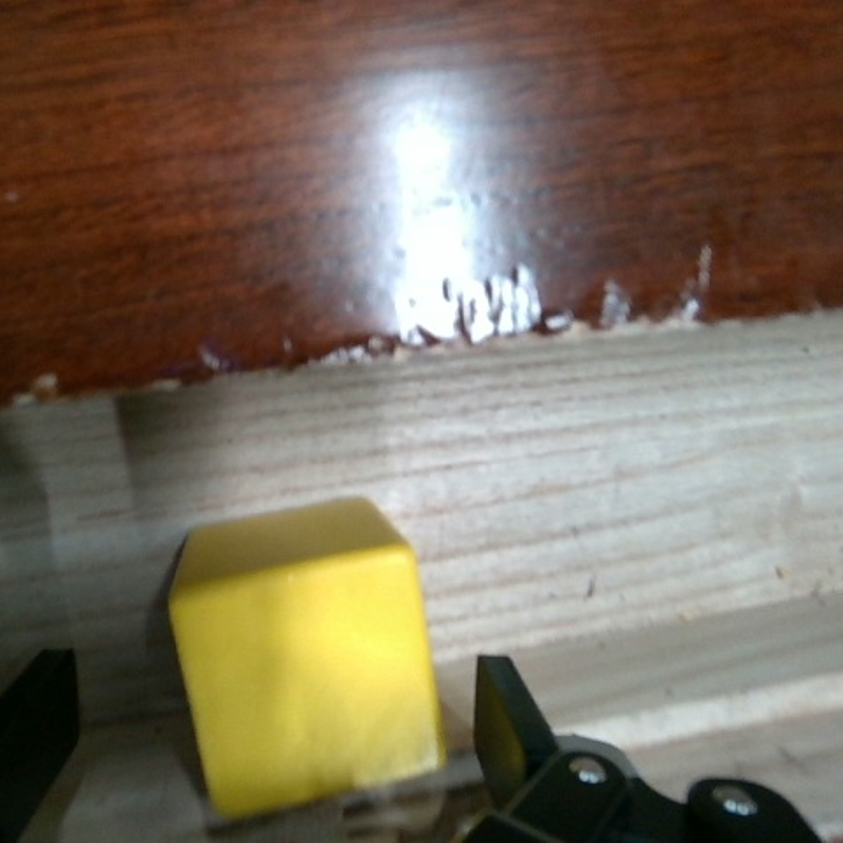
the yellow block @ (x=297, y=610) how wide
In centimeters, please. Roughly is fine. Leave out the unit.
5
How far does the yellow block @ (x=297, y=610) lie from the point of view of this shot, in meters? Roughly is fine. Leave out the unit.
0.13
